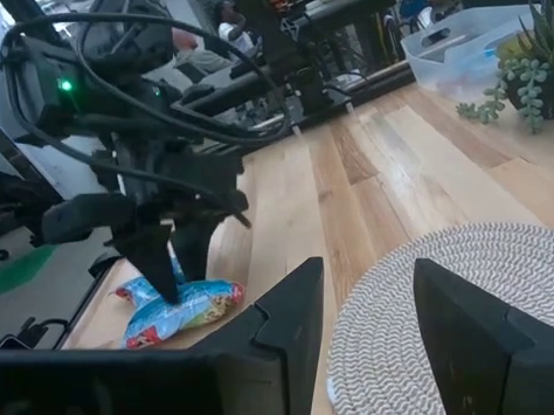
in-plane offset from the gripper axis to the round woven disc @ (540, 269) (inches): 4.9 to the right, 2.7 down
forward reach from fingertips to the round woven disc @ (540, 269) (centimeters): 12.3
